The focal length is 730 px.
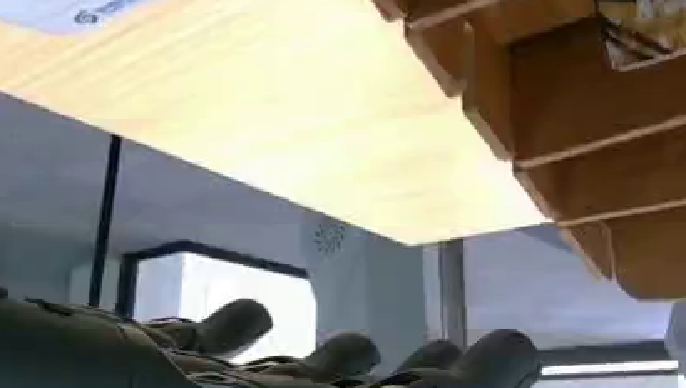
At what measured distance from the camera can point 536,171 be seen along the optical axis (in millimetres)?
197

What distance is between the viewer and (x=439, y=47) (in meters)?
0.17

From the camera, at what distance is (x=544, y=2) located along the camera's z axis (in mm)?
178

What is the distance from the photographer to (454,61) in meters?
0.17

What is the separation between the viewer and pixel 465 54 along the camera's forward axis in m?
0.18

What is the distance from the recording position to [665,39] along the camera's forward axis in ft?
0.43

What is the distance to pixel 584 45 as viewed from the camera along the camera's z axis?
0.609ft
